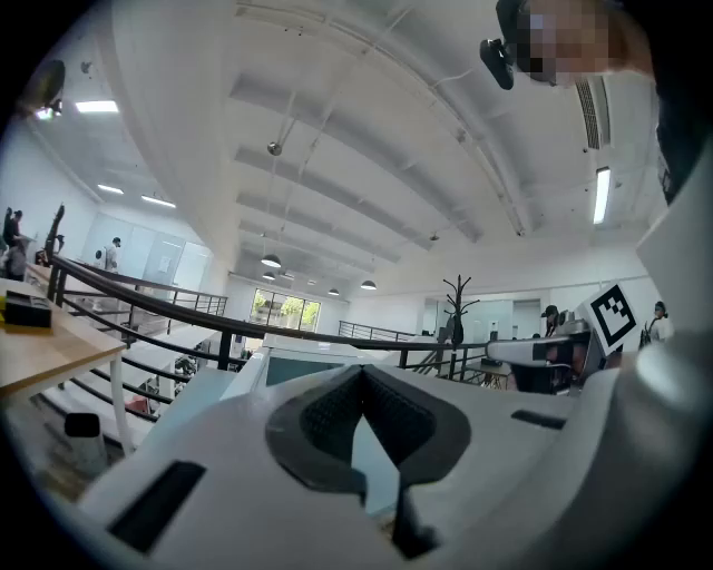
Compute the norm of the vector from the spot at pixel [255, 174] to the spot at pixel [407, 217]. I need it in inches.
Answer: 143.5 inches.
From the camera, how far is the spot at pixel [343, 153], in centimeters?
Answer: 245.6 centimeters.
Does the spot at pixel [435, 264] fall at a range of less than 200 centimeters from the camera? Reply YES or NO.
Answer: NO.
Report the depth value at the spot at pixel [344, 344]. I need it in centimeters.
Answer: 86.1 centimeters.
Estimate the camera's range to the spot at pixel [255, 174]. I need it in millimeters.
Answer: 2916 millimeters.
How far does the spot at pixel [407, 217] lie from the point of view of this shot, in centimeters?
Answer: 394.1 centimeters.
